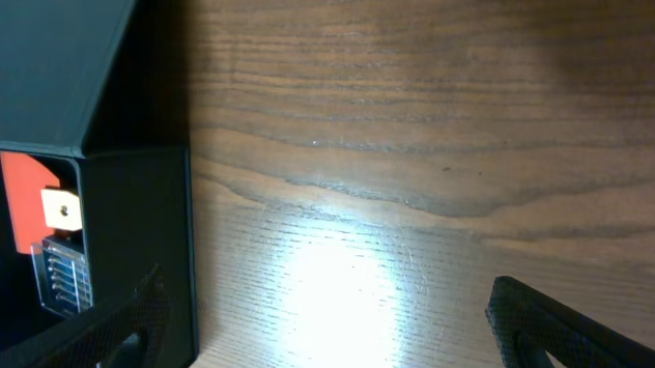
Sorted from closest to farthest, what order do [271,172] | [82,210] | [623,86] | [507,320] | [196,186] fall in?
[507,320] → [623,86] → [82,210] → [271,172] → [196,186]

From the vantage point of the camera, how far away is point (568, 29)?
165mm

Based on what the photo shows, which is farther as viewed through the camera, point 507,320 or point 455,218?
point 455,218

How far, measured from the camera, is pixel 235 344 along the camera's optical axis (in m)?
0.270

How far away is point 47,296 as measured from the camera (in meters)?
0.303

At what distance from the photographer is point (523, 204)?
7.32 inches

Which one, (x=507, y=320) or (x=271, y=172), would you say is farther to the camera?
(x=271, y=172)

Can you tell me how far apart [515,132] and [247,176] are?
0.558 ft

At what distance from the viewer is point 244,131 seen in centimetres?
23.2

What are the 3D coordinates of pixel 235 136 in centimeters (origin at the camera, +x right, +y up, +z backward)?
(-6.4, 3.3, -23.5)

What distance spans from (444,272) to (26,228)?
1.141 ft

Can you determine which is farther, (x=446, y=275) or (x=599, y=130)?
(x=446, y=275)

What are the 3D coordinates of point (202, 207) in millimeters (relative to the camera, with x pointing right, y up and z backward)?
(-95, -18, -256)

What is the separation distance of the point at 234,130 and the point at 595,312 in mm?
244

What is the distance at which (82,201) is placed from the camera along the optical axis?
0.600 feet

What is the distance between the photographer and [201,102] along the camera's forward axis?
239 mm

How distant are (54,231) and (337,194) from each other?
0.250 metres

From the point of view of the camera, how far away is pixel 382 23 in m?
0.192

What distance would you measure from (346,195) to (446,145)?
0.222 feet

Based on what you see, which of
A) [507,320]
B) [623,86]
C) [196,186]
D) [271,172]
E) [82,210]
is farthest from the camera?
[196,186]

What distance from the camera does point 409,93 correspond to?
0.194 metres

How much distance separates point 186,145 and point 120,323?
194mm

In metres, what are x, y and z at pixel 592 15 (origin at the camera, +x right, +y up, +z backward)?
(0.128, 0.082, -0.161)
